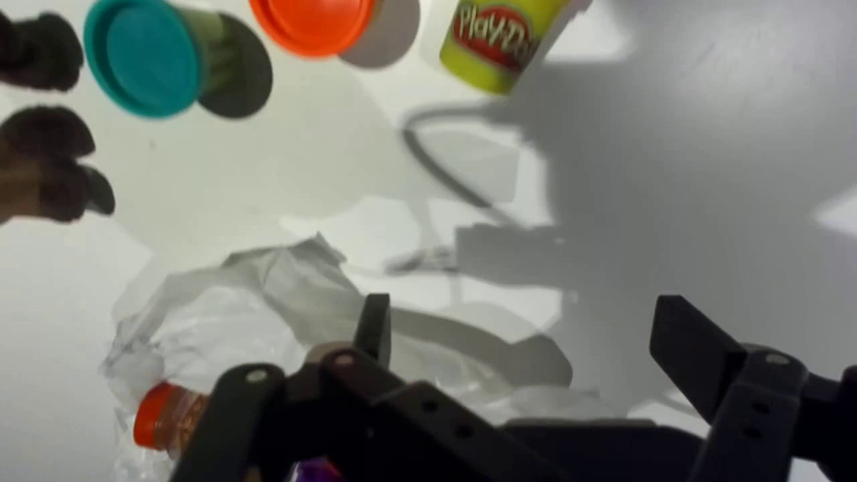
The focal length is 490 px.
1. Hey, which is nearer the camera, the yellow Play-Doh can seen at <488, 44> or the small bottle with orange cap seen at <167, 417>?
yellow Play-Doh can
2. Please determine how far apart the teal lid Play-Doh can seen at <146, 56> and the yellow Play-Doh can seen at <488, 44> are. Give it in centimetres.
14.7
